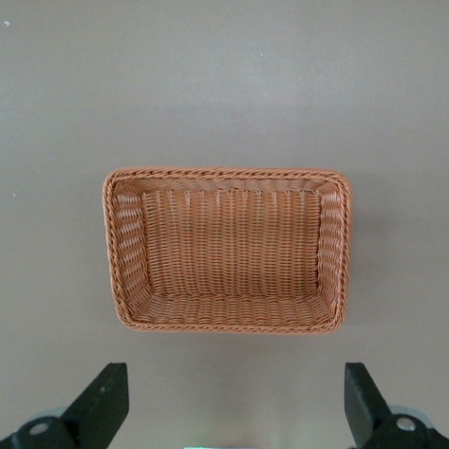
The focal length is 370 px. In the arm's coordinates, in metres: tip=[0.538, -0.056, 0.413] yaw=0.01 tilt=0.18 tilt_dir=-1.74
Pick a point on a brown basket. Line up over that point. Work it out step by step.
Brown basket: at (217, 249)
Spot straight below the gripper: (261, 201)
Error right in the image ≈ -0.071 m
Error up in the image ≈ -0.074 m
Image right, in the arm's axes = (cos(yaw), sin(yaw)) = (cos(0.01), sin(0.01)) = (1.000, 0.010)
Image up, in the arm's axes = (-sin(yaw), cos(yaw)) = (-0.010, 1.000)
Move = error right × image right + error up × image up = -0.071 × (1.000, 0.010) + (-0.074) × (-0.010, 1.000) = (-0.070, -0.075) m
Target = tip + move = (0.538, -0.056) + (-0.070, -0.075) = (0.468, -0.131) m
Distance to move = √((-0.070)² + (-0.075)²) = 0.103 m
Lined up already (within 0.02 m)? 0.103 ≥ 0.02, so no
